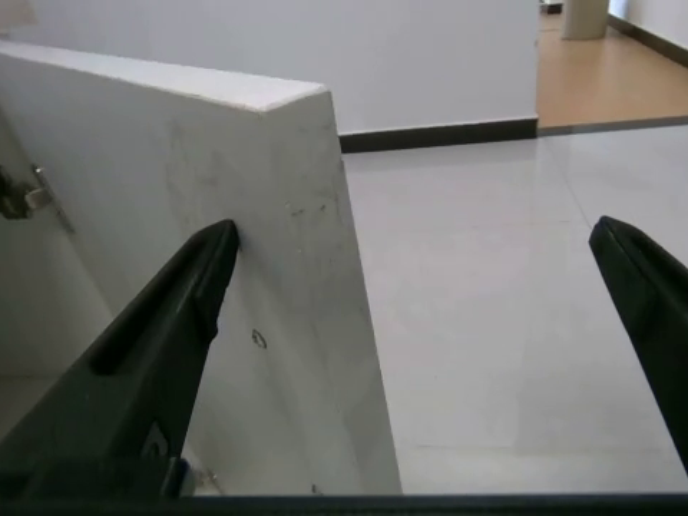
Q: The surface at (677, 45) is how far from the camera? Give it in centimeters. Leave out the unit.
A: 236.9
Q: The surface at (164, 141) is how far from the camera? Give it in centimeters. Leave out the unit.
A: 16.3
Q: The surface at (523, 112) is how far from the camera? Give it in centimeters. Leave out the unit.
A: 158.7
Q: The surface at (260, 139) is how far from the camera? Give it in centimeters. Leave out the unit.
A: 11.9
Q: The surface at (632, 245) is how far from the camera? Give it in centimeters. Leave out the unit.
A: 10.8
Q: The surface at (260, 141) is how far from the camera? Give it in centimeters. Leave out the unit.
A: 11.9
